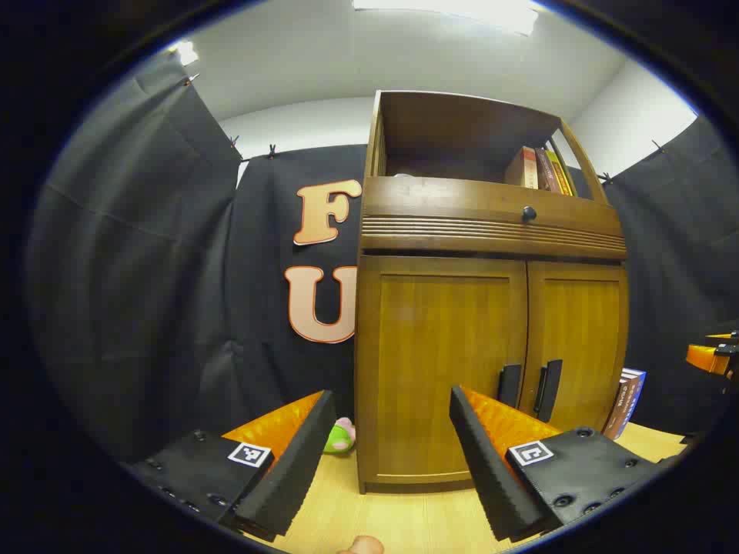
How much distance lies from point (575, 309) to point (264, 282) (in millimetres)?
1042

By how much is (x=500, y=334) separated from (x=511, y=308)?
52 mm

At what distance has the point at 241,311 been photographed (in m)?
0.873

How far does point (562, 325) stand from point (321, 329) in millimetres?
814

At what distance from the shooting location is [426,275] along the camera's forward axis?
14.75 inches

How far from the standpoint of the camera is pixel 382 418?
1.118ft

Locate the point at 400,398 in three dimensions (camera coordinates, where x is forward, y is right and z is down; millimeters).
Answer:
(346, 46, 219)

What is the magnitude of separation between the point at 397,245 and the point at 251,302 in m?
0.766

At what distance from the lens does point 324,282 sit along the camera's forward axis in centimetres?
95.2

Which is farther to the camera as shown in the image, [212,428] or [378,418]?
[212,428]

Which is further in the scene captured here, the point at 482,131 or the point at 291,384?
the point at 291,384

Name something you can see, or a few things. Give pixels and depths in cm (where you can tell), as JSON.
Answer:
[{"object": "green toy", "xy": [339, 437]}, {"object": "small knob", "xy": [528, 213], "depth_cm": 35.7}, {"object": "desk", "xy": [391, 516]}]

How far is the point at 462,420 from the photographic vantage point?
104 mm

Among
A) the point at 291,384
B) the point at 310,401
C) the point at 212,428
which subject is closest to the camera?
the point at 310,401

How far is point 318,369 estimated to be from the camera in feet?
3.026

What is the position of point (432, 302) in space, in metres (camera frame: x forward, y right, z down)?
(0.368, 0.096, 0.044)

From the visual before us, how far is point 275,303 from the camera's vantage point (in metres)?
0.955

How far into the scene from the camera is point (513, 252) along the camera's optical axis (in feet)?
1.195
